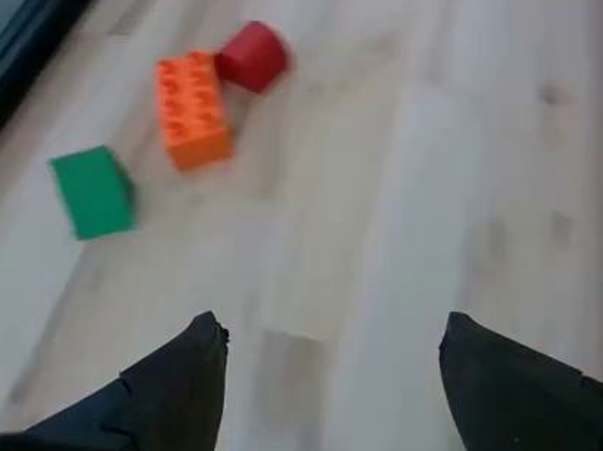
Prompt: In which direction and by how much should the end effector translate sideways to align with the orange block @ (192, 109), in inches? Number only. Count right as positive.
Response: -2.3

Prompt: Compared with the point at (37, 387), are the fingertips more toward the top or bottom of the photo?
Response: Top.

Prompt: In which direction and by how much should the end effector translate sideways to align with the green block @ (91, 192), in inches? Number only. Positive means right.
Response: -4.1

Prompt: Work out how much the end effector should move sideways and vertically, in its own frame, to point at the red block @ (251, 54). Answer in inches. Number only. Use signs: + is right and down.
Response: [-1.2, -2.8]

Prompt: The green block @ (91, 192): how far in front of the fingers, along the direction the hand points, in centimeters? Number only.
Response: 13.0

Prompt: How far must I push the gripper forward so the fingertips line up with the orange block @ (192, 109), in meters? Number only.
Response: 0.156

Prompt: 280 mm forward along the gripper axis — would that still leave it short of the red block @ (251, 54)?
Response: No.

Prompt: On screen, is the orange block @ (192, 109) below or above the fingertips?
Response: Above.

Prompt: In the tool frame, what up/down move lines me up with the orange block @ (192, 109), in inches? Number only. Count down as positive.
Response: -1.7

